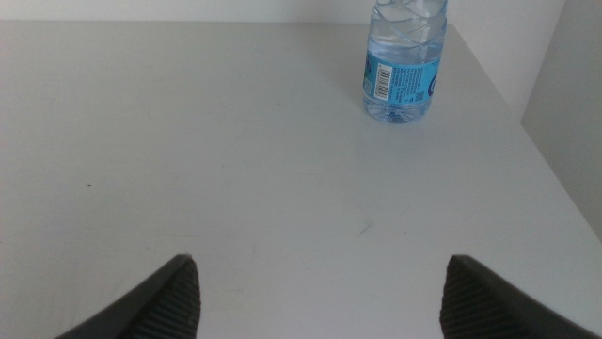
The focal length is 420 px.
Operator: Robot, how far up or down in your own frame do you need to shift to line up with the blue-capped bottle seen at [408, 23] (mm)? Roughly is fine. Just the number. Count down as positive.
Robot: -62
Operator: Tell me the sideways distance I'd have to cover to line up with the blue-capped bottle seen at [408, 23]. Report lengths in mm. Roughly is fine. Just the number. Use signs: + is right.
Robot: +78
